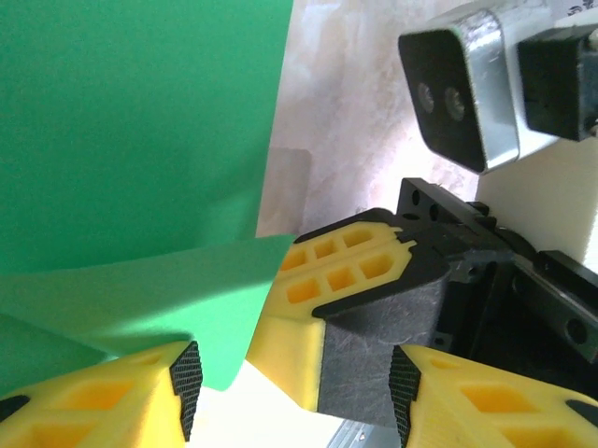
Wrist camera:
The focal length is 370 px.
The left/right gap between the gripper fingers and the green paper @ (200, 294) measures 0.9 in to the left.
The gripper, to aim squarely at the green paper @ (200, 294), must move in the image up.
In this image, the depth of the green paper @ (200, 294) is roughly 3.4 in.
